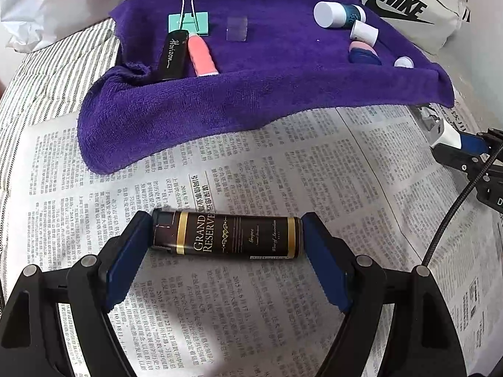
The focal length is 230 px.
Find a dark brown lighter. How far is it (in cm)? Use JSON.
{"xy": [226, 236], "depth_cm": 10.7}
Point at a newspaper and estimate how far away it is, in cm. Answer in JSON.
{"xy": [267, 157], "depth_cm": 14.2}
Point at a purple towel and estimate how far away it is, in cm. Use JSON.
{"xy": [267, 83], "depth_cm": 13.1}
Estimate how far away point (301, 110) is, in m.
0.16
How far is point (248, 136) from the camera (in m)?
0.15
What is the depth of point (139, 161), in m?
0.14
